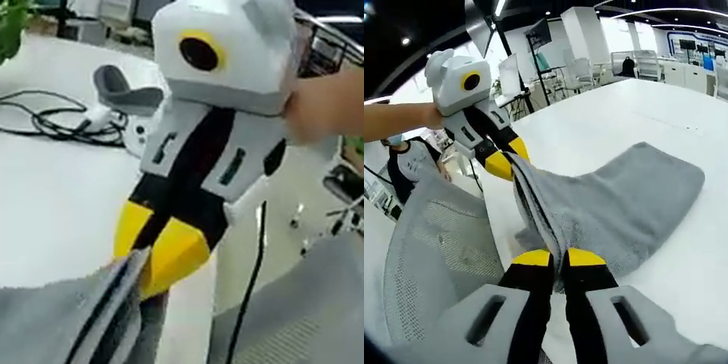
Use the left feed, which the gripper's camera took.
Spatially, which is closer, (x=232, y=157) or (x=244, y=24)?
(x=244, y=24)

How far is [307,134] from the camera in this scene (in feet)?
0.789

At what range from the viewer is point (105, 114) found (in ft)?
2.173

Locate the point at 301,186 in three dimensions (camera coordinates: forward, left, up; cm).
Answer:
(363.9, -124.8, 2.4)

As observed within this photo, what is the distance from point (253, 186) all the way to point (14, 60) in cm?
105.0

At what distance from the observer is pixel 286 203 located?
3.064 meters

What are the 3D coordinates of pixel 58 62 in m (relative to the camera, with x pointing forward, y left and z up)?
(1.141, 0.371, 0.413)

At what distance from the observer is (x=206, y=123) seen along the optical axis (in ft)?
0.782

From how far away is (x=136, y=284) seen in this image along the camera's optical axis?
172mm

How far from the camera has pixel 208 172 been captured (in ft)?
0.729

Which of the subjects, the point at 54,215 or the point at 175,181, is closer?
the point at 175,181

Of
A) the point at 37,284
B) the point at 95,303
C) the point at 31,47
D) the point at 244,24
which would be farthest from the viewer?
the point at 31,47

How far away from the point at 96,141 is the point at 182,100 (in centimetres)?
39.0

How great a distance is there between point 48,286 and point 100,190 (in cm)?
21.6

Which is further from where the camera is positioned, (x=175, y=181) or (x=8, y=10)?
(x=8, y=10)

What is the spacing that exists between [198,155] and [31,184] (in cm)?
28.9

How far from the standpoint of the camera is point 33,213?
1.280 ft

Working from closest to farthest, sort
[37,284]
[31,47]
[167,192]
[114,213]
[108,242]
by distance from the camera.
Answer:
1. [167,192]
2. [37,284]
3. [108,242]
4. [114,213]
5. [31,47]

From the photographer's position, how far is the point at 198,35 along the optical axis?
0.194 m

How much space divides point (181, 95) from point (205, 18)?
0.217ft

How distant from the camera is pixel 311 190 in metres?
3.711

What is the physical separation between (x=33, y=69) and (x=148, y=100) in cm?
42.5

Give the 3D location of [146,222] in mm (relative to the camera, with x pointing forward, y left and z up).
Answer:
(204, 20, -23)
